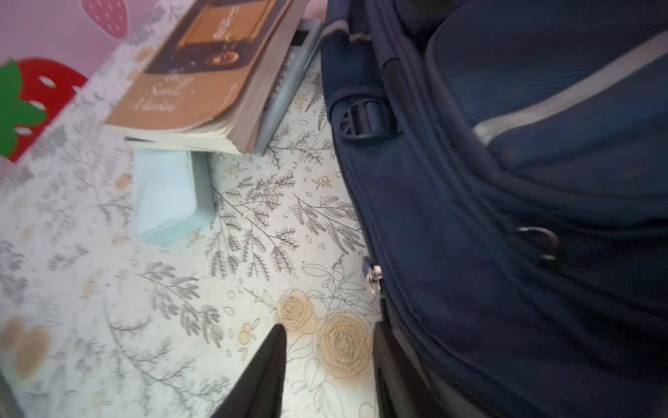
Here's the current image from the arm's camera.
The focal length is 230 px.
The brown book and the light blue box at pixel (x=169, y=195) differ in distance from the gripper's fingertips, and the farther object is the brown book.
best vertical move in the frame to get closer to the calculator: up
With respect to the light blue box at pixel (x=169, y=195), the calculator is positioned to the right in the frame.
